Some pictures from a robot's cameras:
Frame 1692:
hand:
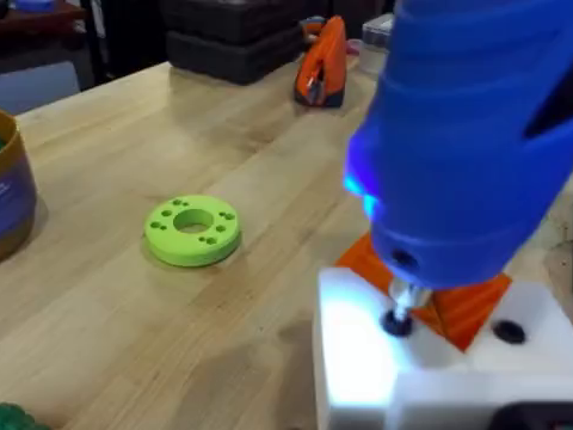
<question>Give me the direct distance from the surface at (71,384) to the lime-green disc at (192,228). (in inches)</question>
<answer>7 in</answer>
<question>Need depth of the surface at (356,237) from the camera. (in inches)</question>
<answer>18 in</answer>
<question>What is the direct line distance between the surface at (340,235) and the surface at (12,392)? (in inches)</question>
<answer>12 in</answer>
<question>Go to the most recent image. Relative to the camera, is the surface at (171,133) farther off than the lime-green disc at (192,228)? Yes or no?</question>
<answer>Yes</answer>
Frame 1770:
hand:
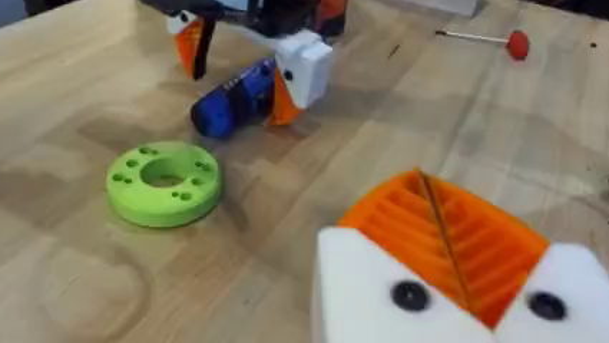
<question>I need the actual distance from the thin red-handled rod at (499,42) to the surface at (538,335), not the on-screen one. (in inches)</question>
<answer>28 in</answer>
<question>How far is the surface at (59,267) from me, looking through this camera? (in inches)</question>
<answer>14 in</answer>
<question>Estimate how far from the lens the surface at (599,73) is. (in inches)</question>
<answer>27 in</answer>
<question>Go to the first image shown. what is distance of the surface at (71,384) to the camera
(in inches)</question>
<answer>12 in</answer>
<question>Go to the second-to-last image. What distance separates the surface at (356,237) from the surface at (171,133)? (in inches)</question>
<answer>12 in</answer>
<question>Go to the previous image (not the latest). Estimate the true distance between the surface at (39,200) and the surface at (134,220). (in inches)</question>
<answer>4 in</answer>
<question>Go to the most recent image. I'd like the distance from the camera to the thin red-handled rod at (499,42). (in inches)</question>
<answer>29 in</answer>
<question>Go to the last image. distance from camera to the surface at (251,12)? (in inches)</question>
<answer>16 in</answer>
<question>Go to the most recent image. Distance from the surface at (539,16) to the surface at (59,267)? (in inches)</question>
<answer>31 in</answer>
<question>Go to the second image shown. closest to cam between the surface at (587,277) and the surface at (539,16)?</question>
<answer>The surface at (587,277)</answer>
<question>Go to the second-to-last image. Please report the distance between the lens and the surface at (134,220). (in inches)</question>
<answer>17 in</answer>
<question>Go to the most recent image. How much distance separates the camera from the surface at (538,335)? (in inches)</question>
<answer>4 in</answer>
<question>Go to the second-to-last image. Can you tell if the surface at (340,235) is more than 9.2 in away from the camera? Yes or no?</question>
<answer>Yes</answer>
